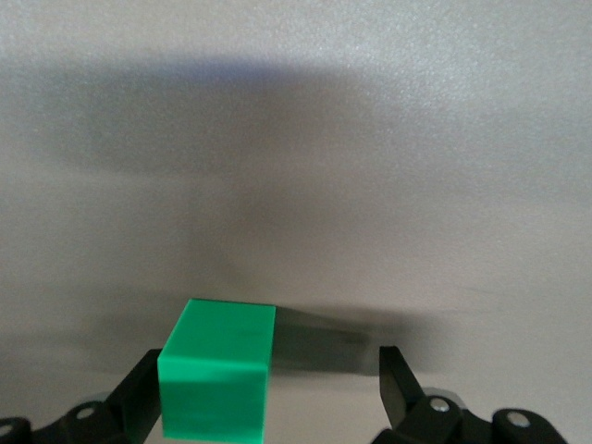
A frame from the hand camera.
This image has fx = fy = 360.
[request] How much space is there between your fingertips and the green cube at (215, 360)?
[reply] 0.059 meters
